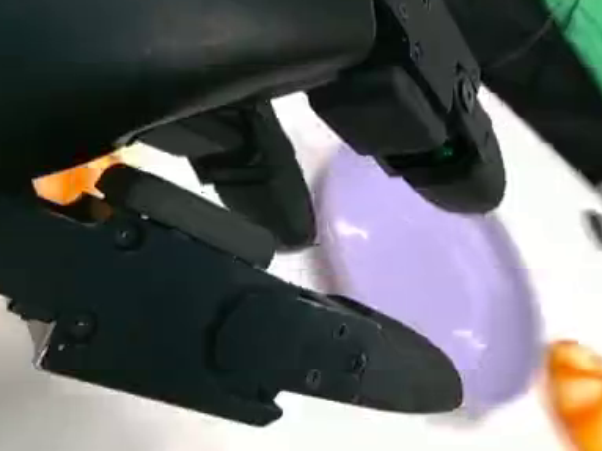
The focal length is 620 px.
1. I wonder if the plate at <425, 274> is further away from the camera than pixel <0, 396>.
Yes
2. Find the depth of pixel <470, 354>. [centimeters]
About 40.4cm
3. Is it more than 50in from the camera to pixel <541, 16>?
No
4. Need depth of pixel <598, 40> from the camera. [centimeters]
About 78.9cm
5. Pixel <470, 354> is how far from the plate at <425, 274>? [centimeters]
About 6.2cm
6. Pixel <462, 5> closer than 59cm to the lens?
No
